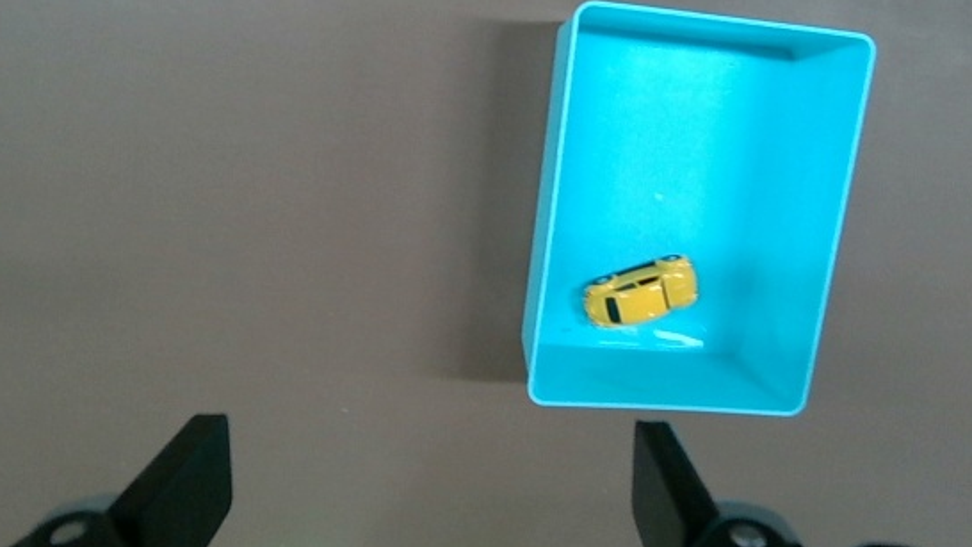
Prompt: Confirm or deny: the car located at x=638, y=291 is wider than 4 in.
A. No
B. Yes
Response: A.

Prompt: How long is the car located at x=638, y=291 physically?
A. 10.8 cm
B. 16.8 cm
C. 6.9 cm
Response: A.

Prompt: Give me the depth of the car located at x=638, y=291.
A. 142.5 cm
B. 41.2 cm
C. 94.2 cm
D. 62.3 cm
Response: D.

